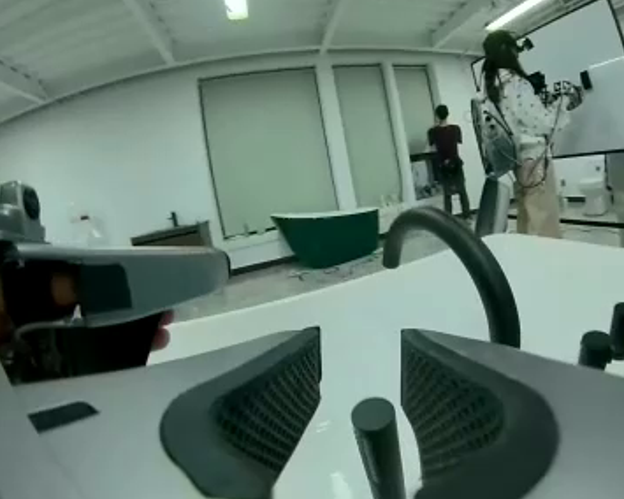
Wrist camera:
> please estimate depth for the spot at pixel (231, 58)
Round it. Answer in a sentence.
The picture puts the spot at pixel (231, 58) at a depth of 3.5 m.
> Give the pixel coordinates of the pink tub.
I can't tell, because I don't see any pink tub.
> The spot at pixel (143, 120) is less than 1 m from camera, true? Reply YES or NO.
NO.
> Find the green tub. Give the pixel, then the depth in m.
(327, 234), 3.6 m
